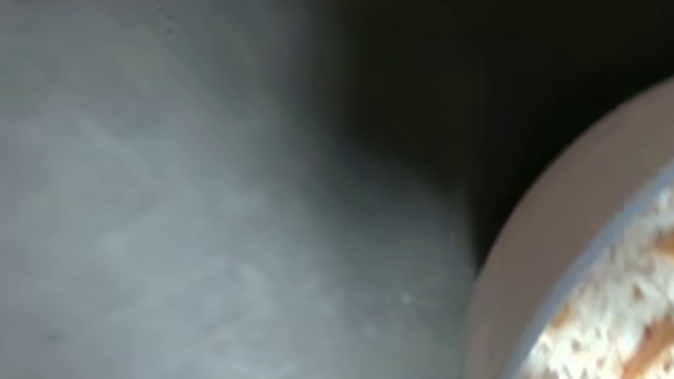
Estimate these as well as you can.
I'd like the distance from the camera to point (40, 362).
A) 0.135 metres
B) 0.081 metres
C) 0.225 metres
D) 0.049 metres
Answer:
A
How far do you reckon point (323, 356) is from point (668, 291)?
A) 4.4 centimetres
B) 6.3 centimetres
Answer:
B
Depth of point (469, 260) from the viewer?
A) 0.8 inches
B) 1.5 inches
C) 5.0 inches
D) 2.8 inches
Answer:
C
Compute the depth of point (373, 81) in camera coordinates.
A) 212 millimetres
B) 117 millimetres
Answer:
B
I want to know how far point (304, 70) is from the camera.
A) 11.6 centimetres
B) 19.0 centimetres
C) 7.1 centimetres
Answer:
A
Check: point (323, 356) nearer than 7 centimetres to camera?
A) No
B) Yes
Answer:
A
